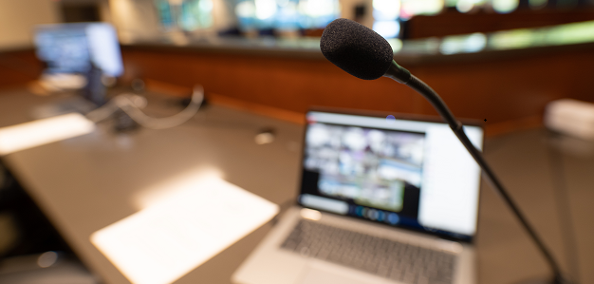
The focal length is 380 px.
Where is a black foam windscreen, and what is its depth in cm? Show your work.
Pixel: (356, 48)
Edges: (324, 31), (389, 66)
Size in pixels = √((389 - 324)² + (66 - 31)²) = 74 px
Actual size ≈ 4.3 cm
Distance = focal length · actual size / size in pixels = 380 · 4.3 / 74 = 22.1 cm
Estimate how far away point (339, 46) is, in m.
0.219
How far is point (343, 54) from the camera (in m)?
0.220
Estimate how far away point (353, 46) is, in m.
0.217
